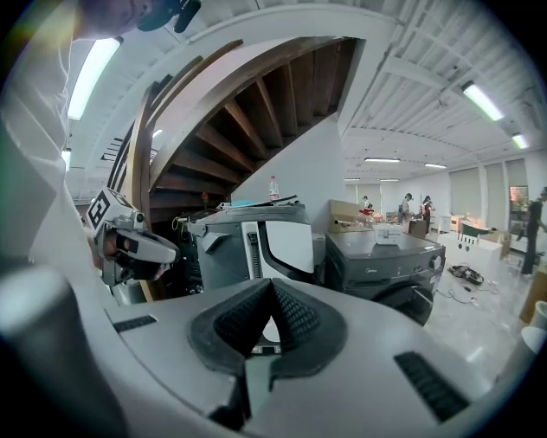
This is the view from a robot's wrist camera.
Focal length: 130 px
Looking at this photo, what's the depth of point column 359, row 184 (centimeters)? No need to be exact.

Maybe 470 centimeters.

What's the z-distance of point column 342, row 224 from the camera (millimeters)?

Depth: 1192 millimeters.

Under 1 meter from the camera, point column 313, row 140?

no

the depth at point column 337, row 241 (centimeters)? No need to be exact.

Maybe 73 centimeters.

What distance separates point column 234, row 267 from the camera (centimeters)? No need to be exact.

Approximately 61 centimeters.

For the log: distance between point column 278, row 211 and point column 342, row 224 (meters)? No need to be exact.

Somewhere around 0.85 meters.

